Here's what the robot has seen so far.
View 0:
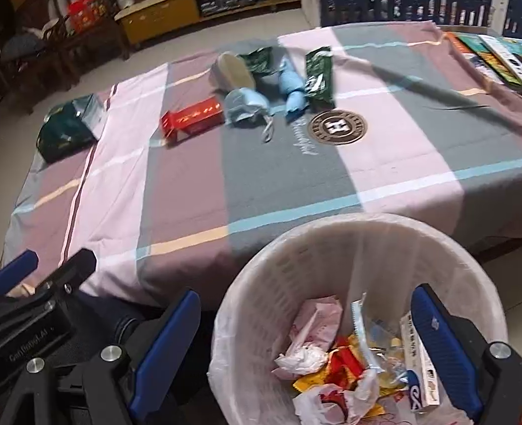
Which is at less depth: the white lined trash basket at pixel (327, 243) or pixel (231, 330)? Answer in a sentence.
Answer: That's pixel (231, 330).
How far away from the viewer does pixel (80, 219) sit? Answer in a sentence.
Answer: That's 427 mm.
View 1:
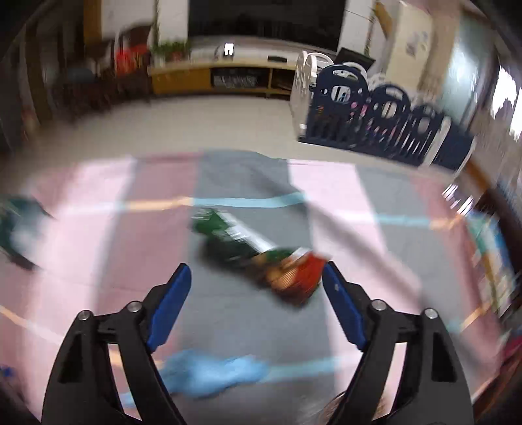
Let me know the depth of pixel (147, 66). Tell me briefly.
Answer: Somewhere near 1416 mm.
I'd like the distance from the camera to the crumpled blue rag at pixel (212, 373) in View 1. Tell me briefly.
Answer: Looks like 131 mm.
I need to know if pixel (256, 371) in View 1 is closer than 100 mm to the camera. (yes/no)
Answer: No
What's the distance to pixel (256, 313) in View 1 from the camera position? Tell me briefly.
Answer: Depth: 188 mm.
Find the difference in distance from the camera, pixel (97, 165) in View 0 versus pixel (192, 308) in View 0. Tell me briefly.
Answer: 379 mm, approximately.
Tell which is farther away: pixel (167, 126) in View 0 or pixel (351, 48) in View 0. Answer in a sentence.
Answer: Pixel (351, 48) in View 0 is farther.
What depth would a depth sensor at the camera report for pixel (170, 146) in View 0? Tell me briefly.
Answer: 473 mm.
